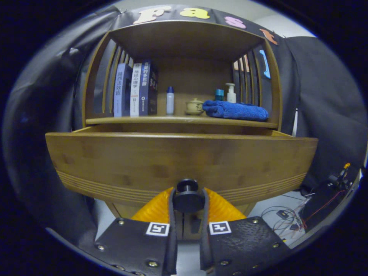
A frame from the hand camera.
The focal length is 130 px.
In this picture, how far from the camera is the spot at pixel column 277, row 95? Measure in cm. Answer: 27.7
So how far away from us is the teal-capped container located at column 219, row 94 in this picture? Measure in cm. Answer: 52.7
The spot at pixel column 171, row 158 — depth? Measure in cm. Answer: 13.5
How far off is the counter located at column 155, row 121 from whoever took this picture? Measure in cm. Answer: 27.0
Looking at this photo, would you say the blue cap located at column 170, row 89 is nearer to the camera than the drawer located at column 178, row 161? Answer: No.
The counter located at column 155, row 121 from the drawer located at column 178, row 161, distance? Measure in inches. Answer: 6.4
